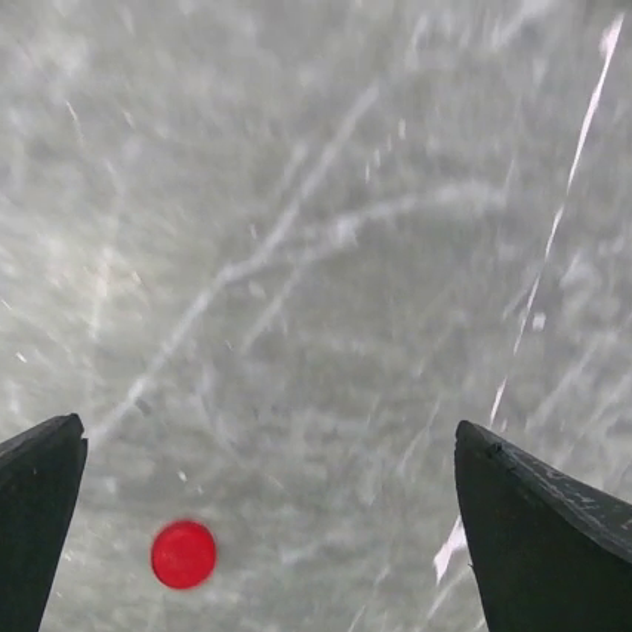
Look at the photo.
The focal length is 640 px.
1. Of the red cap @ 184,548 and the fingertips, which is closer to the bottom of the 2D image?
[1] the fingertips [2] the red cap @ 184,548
2
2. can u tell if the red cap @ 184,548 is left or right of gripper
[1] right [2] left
2
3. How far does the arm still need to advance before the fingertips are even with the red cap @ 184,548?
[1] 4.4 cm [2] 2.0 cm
1
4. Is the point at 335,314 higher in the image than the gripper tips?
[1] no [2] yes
2
